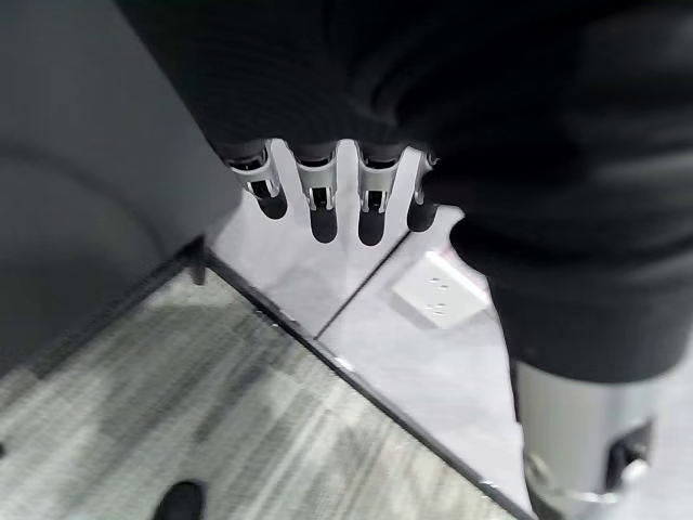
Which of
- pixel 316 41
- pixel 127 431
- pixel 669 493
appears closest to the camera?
pixel 316 41

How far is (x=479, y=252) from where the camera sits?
67 mm

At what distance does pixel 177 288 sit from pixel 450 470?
71.0 cm

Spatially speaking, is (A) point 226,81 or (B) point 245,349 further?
(B) point 245,349

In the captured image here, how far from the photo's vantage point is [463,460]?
698 mm

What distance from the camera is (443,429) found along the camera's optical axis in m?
0.664

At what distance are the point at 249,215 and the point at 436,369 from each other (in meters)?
0.416

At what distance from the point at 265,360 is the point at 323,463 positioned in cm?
23.3

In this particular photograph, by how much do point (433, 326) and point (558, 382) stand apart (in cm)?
43.2

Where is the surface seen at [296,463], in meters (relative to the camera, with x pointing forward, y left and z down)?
(0.643, 0.110, 0.351)

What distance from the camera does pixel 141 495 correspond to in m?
0.546

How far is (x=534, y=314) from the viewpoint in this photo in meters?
0.064

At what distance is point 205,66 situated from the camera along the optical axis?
62 millimetres

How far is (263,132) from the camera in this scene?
0.080m

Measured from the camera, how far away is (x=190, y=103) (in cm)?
7.4

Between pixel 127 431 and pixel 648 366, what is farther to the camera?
pixel 127 431

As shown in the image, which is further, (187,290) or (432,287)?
(187,290)

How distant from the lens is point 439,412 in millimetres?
630

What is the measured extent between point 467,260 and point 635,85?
0.040 m

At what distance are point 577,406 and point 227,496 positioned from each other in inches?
26.73

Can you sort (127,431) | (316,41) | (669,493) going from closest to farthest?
(316,41), (669,493), (127,431)

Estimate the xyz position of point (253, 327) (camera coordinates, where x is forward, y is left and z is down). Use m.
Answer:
(0.733, 0.218, 0.105)

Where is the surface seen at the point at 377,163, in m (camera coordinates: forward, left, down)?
(0.133, -0.009, -0.046)
